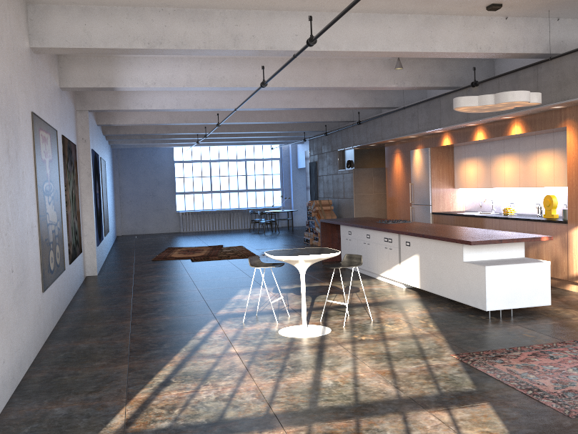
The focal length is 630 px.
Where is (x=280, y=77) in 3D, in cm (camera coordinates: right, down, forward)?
(-15, -244, 1113)

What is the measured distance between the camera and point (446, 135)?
12887mm

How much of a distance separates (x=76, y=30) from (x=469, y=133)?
7464 millimetres

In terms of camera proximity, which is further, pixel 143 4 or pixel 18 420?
pixel 143 4

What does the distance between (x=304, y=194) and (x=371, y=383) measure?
22149mm

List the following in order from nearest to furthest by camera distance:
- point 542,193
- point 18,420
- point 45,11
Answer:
point 18,420 → point 45,11 → point 542,193

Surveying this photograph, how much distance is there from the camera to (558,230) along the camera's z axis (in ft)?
31.5

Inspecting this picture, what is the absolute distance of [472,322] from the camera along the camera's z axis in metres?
7.61

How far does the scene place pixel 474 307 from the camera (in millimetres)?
7961

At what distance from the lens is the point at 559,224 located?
31.4 feet

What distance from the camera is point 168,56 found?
1059 centimetres

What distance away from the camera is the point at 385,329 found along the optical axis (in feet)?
24.2

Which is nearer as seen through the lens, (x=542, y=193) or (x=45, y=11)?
(x=45, y=11)

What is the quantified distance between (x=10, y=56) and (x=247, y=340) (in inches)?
151

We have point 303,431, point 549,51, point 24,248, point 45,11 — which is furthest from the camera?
point 549,51

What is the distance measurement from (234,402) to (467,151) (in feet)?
31.3

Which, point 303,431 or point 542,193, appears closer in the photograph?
point 303,431

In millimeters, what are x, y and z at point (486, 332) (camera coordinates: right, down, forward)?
(2203, 1293, 7052)

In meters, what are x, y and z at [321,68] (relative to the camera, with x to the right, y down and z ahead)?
(0.58, -2.65, 11.30)

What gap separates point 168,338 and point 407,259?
4.20 meters

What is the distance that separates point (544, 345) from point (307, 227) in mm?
13204

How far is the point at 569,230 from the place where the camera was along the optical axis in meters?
9.33

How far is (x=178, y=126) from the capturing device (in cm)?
1922
